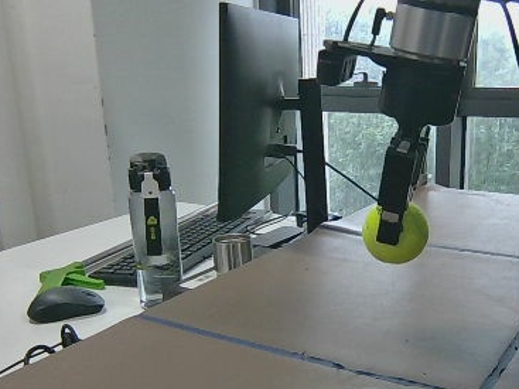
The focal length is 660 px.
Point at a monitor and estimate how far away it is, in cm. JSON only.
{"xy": [258, 40], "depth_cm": 105.1}
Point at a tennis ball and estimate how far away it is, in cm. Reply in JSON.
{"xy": [415, 228], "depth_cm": 63.7}
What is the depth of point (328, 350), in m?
0.653
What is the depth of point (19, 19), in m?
2.232
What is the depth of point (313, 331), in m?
0.694
